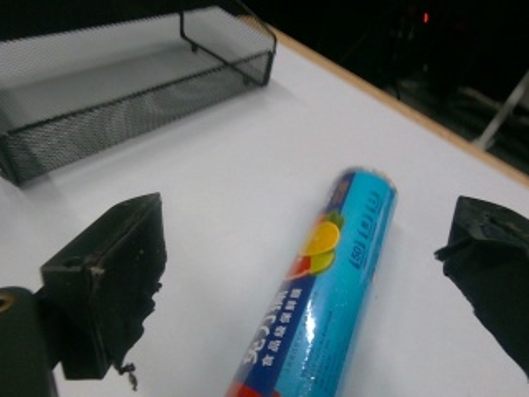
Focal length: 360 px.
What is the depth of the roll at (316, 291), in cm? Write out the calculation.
Real size ~ 5.0 cm
Endpoints: (287, 277), (361, 314)
Size in the image = sqrt((361 - 287)**2 + (314 - 277)**2) = 83 px
Distance = focal length * real size / size in the image = 360 * 5.0 / 83 = 21.7 cm
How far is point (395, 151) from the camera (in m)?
0.429
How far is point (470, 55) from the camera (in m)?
1.810
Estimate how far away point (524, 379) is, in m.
0.258
